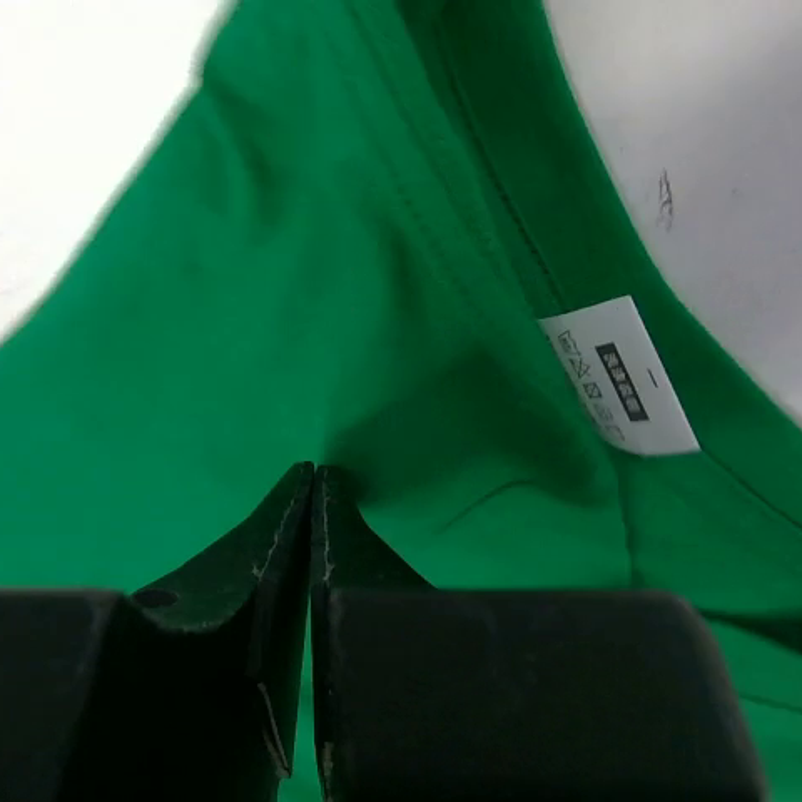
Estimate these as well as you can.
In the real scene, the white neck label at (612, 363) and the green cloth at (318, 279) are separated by 64 millimetres, point to point.
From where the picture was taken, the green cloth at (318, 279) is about 145 millimetres away.
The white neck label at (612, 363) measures 17 millimetres across.
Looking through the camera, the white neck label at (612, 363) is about 129 millimetres away.
